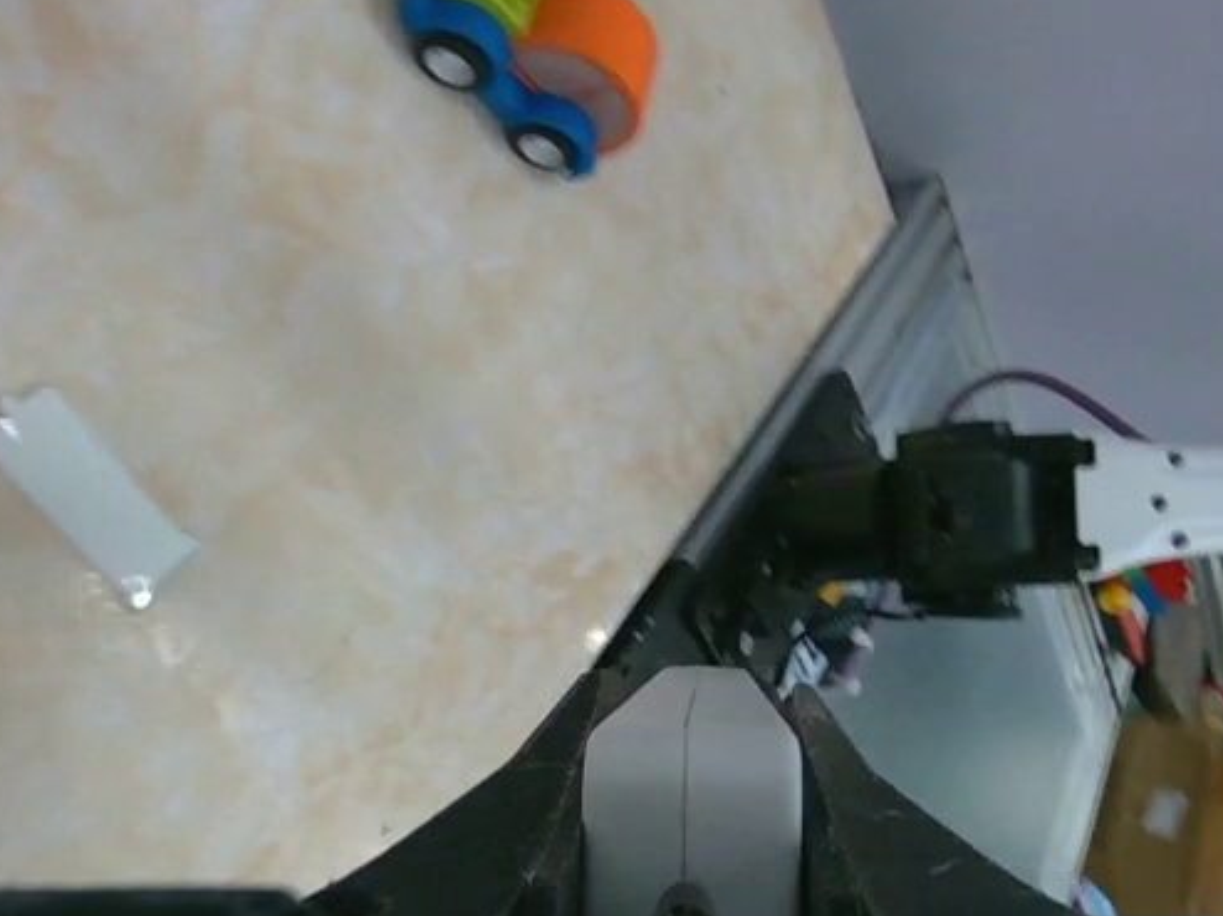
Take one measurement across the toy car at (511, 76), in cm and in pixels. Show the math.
Actual span: about 8.0 cm
Opposite edges: (429, 76), (652, 76)
Span in the image = 652 - 429 = 223 px
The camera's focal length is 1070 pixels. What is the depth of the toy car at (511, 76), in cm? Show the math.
Depth = focal length * actual span / span in the image = 1070 * 8.0 / 223 = 38.4 cm
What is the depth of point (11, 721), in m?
0.27
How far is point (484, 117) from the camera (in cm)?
40.3
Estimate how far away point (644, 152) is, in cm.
48.1
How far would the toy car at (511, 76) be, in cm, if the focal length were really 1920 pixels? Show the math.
Depth = focal length * actual span / span in the image = 1920 * 8.0 / 223 = 68.9 cm
